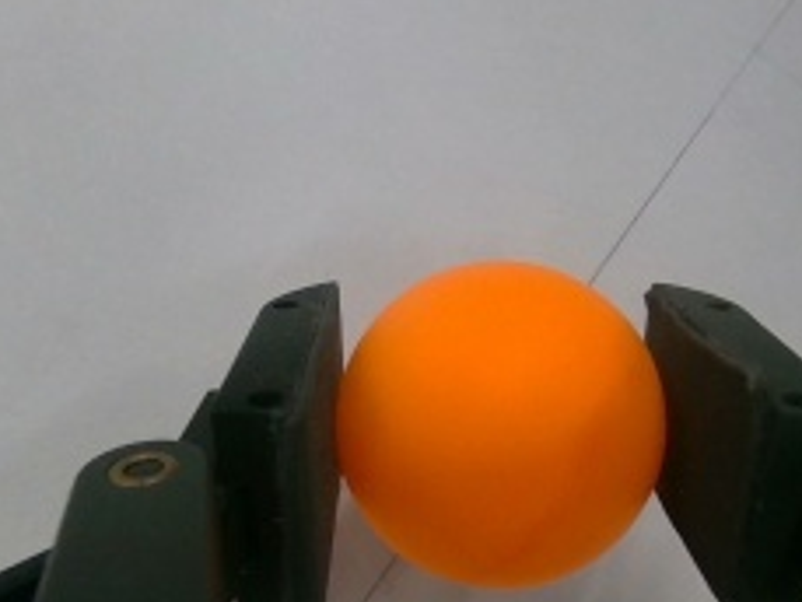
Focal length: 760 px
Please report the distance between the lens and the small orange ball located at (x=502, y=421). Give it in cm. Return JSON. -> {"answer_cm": 7.9}
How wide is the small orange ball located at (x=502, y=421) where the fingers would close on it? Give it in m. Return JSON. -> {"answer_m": 0.038}
